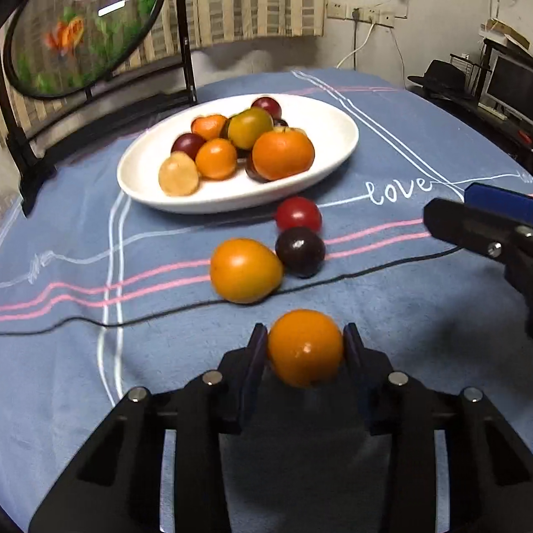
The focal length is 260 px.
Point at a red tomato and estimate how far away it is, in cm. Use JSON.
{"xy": [295, 211], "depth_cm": 16.6}
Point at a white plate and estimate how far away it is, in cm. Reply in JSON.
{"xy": [333, 132], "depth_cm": 25.7}
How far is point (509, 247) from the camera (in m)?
0.064
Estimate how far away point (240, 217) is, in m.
0.197
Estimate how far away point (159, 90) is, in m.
0.709
